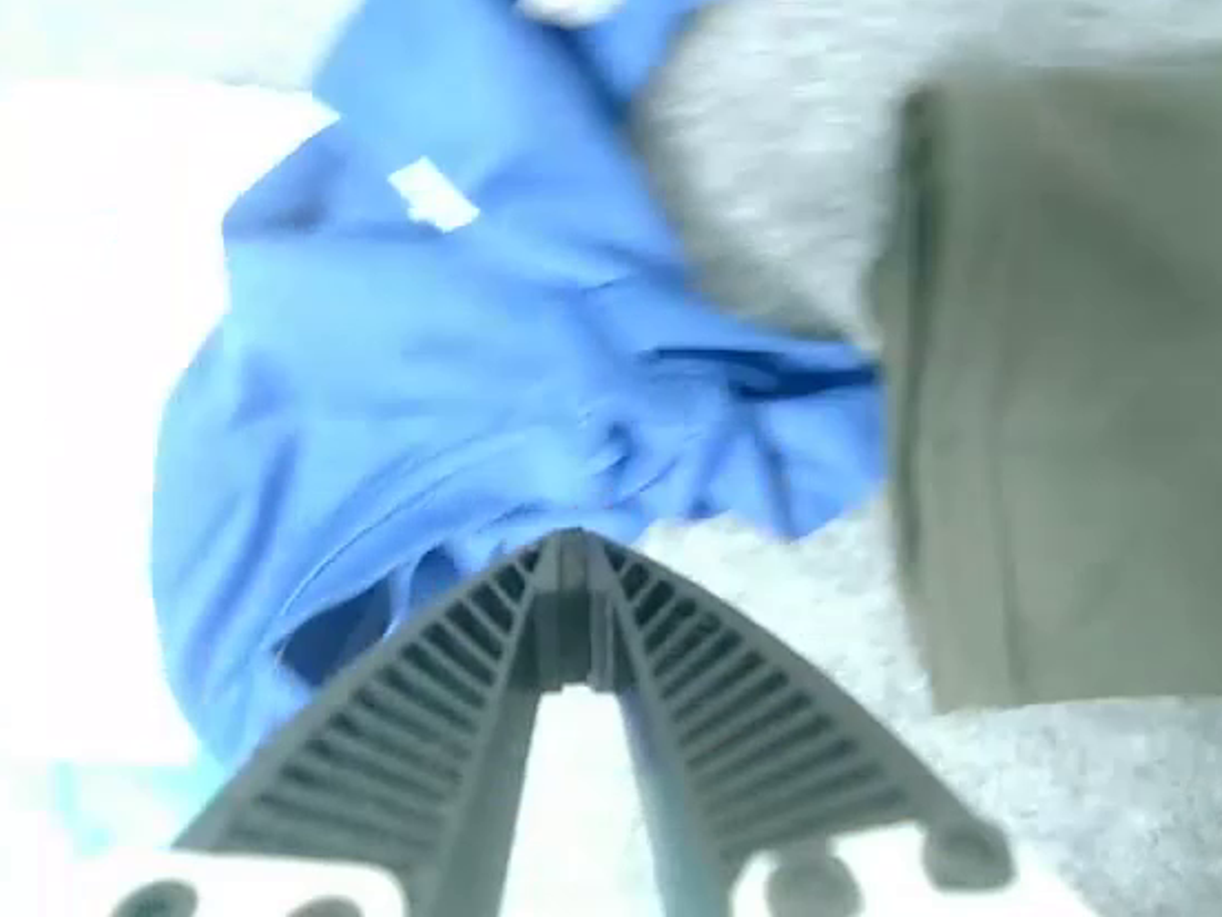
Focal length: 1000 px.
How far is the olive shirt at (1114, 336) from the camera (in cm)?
25.8
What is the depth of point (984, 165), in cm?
26.2
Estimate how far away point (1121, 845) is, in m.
0.26
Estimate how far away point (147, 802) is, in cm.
27.8
